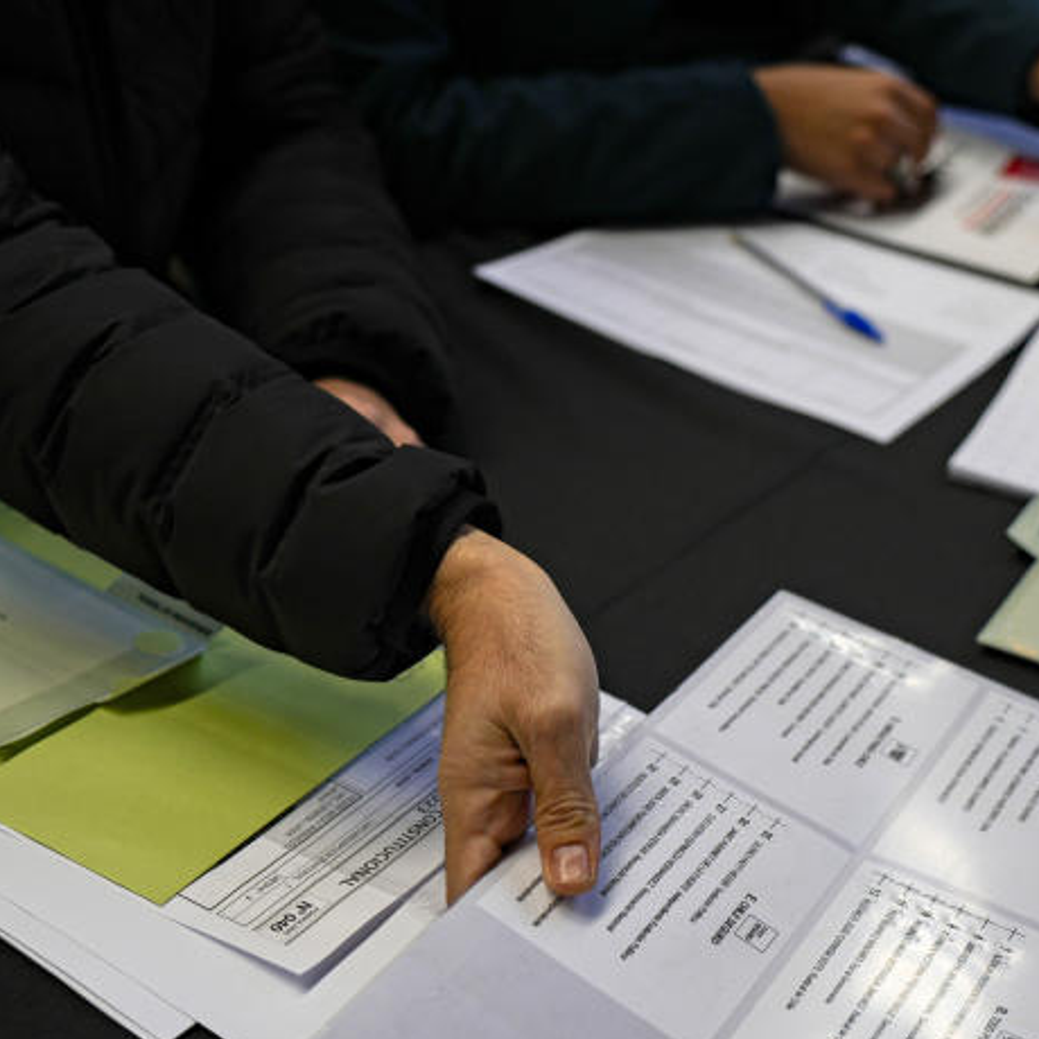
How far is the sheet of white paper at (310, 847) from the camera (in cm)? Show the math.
Edge pixels: (164, 912), (440, 701)
Physical size across the line of sight: about 13.6 cm
Size in pixels = sqrt((440 - 164)^2 + (912 - 701)^2) = 347 px
Focal length: about 1660 px
Depth = focal length * physical size / size in pixels = 1660 * 13.6 / 347 = 65.1 cm
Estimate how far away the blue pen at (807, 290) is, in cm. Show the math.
Edge pixels: (732, 239), (885, 342)
Physical size across the line of sight: about 12.6 cm
Size in pixels = sqrt((885 - 732)^2 + (342 - 239)^2) = 184 px
Depth = focal length * physical size / size in pixels = 1660 * 12.6 / 184 = 113.7 cm
